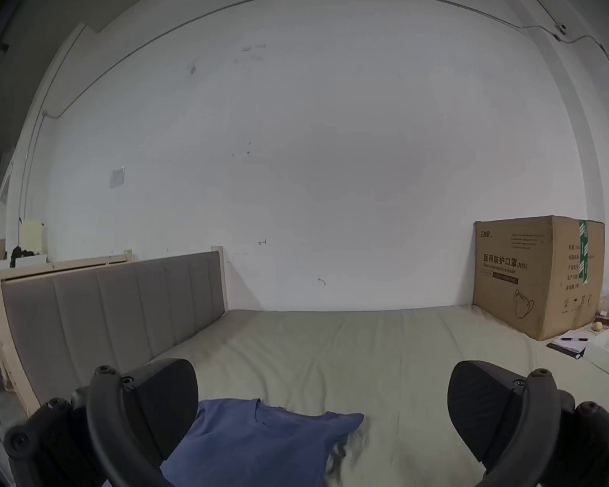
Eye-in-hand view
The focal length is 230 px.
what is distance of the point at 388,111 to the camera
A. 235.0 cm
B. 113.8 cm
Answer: B.
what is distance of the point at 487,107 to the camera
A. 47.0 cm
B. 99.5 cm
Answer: B.
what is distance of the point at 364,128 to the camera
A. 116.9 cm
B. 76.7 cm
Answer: A.
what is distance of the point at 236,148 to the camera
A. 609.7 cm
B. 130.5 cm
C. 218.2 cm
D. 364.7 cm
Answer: B.
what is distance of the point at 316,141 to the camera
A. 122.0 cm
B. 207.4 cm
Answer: A.
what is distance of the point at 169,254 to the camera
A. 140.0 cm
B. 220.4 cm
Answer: A.
